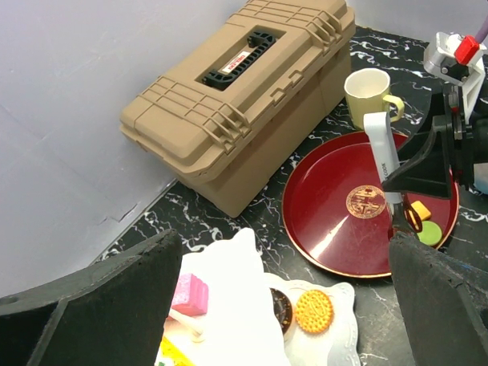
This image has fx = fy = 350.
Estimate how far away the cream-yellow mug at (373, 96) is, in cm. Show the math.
Real span ≈ 7.8 cm
Endpoints: (347, 103), (389, 92)
Apparent span = √((389 − 347)² + (103 − 92)²) = 43 px
Depth = focal length × real span ÷ apparent span = 350 × 7.8 ÷ 43 = 63.5 cm
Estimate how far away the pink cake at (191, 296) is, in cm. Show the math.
Real span ≈ 3.4 cm
Endpoints: (187, 315), (196, 277)
Apparent span = √((196 − 187)² + (315 − 277)²) = 39 px
Depth = focal length × real span ÷ apparent span = 350 × 3.4 ÷ 39 = 30.5 cm
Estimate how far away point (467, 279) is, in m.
0.089
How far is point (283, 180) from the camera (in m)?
0.704
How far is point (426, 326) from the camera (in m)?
0.108
